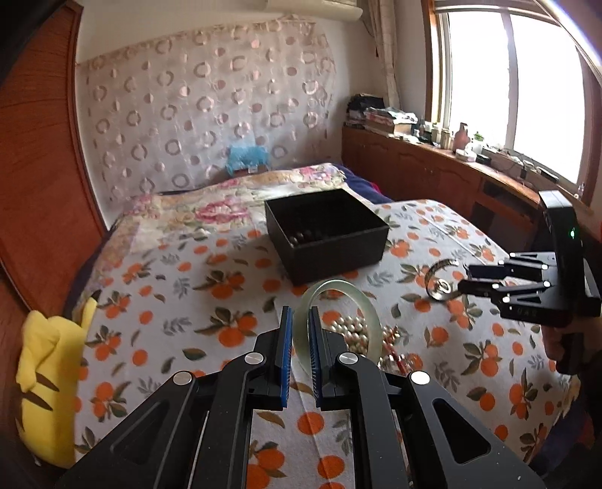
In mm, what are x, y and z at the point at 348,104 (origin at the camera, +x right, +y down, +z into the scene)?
(477, -1517, 1928)

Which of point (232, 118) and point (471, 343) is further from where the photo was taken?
point (232, 118)

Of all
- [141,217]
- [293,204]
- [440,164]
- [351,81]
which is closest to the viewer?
[293,204]

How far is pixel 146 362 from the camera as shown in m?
0.181

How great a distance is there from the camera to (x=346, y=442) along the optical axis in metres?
0.134

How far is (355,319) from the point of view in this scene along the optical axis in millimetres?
226

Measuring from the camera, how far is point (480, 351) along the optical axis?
18.1cm

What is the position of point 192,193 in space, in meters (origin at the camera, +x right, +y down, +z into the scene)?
(-0.657, -0.376, 1.258)

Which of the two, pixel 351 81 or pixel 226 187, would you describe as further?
pixel 351 81

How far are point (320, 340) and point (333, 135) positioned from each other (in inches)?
92.76

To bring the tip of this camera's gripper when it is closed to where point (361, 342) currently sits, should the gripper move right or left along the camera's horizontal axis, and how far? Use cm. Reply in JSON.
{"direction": "right", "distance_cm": 5.7}

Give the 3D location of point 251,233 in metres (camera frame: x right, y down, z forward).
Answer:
(-0.078, -0.036, 0.361)

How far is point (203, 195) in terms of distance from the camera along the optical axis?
1.234 metres

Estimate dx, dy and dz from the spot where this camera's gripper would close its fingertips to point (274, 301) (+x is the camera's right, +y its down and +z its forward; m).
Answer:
(-0.029, 0.016, 0.123)

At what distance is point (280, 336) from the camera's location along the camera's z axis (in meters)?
0.091

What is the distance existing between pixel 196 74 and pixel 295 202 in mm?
1915

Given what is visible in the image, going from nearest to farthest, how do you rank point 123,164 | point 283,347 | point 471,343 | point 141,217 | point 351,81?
point 283,347
point 471,343
point 141,217
point 123,164
point 351,81

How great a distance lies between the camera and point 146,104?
1.281 metres

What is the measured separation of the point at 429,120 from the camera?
4.937 feet

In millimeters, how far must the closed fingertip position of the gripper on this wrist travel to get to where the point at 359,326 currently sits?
111

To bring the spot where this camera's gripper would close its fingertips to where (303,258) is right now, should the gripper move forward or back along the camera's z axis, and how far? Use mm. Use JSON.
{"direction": "forward", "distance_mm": 116}

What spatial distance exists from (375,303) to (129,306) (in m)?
0.309

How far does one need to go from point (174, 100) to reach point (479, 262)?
215.0 centimetres

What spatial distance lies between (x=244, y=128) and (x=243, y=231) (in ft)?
6.058

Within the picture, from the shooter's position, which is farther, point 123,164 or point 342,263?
point 123,164

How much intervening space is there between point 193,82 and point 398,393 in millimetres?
2156

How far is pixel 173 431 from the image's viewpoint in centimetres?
4.1
